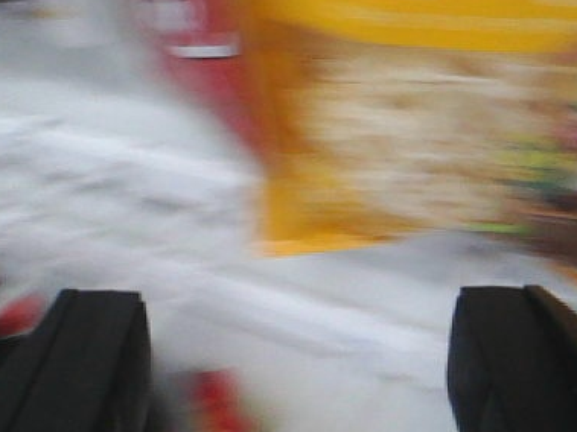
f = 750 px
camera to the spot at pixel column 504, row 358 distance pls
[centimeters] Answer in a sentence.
The spot at pixel column 504, row 358 lies at roughly 9.9 cm from the camera.
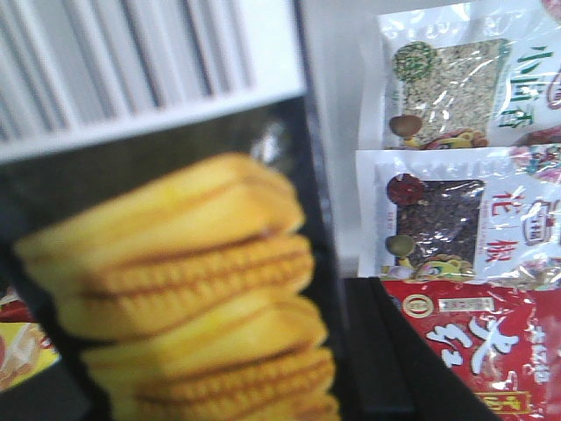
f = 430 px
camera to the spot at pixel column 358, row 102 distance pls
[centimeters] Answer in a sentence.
The spot at pixel column 358, row 102 lies at roughly 36.7 cm from the camera.
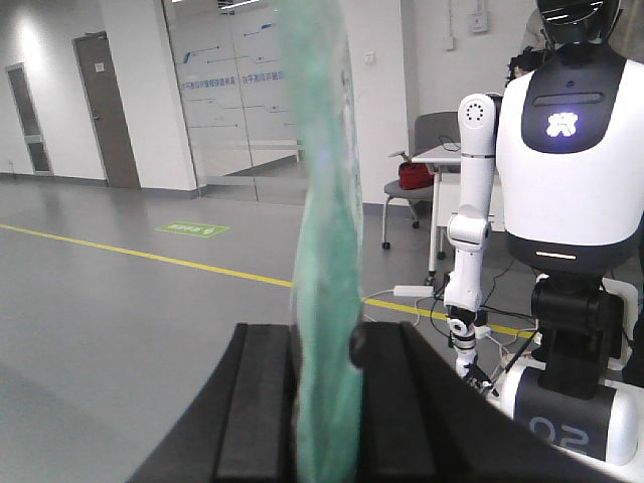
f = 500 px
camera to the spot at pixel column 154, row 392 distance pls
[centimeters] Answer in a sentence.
The spot at pixel column 154, row 392 lies at roughly 217.1 cm from the camera.
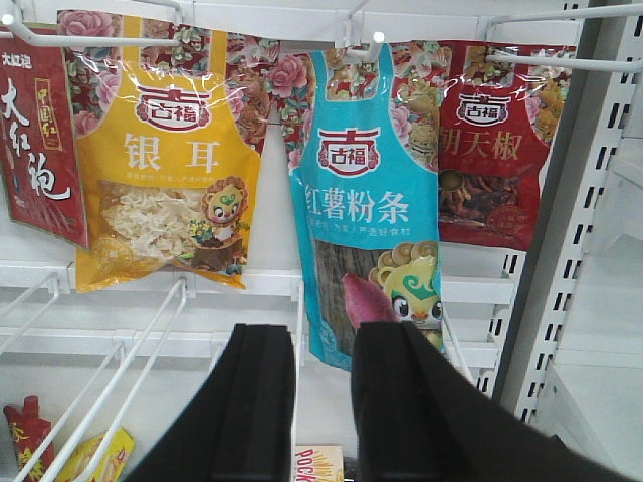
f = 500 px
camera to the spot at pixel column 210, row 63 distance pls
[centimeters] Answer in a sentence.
The spot at pixel column 210, row 63 lies at roughly 48.6 cm from the camera.
